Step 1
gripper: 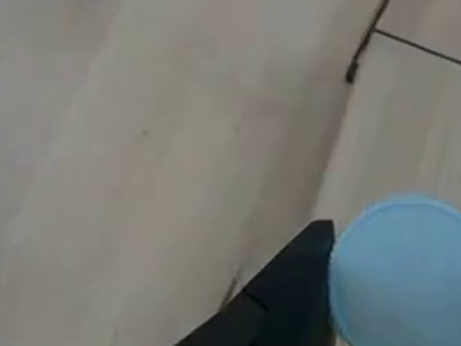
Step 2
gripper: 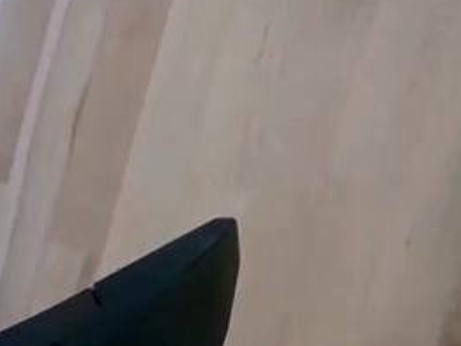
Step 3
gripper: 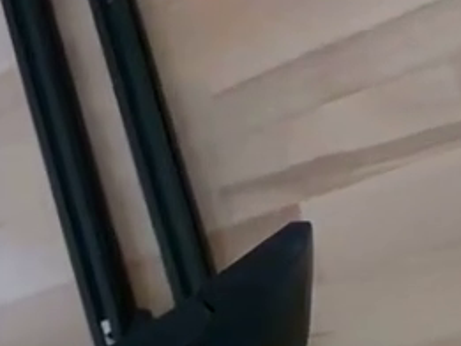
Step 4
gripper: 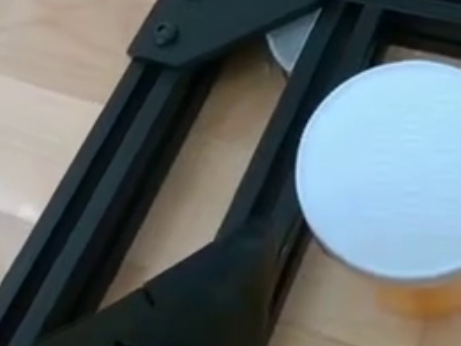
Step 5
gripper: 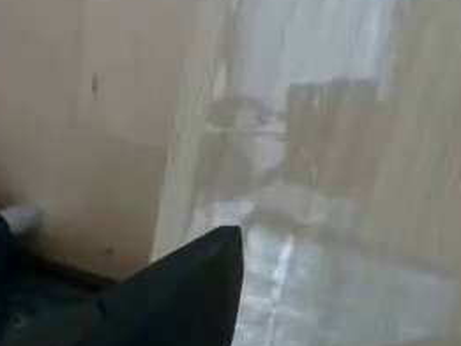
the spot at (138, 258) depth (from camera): 24.6 centimetres
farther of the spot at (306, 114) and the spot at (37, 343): the spot at (306, 114)
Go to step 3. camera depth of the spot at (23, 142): 39.9 centimetres
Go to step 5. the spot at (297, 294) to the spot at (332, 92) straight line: 6.2 centimetres
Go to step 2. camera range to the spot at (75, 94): 44.3 centimetres
